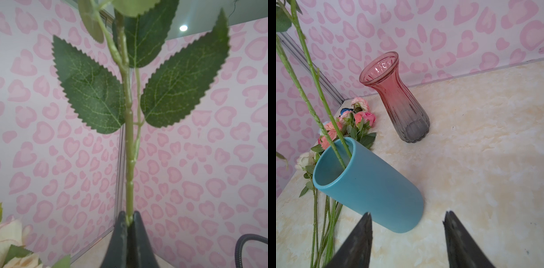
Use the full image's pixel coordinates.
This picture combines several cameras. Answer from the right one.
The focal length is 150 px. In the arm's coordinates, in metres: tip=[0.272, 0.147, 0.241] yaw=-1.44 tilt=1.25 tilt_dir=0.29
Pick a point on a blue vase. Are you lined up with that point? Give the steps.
Blue vase: pixel (366, 185)
Where the gripper would land, going straight down: (466, 257)
Error right in the picture ≈ -0.084 m
Error up in the picture ≈ 0.061 m
Picture right, in the arm's axes = (cos(yaw), sin(yaw)) = (cos(-1.44), sin(-1.44)) = (0.130, -0.991)
Picture up, in the arm's axes = (-sin(yaw), cos(yaw)) = (0.991, 0.130)
Move = error right × picture right + error up × picture up = -0.084 × (0.130, -0.991) + 0.061 × (0.991, 0.130) = (0.050, 0.091) m
Target = tip + move = (0.272, 0.147) + (0.050, 0.091) = (0.322, 0.238) m
Length of the move = √(0.050² + 0.091²) = 0.104 m
Lined up (within 0.02 m)? 0.104 ≥ 0.02, so no
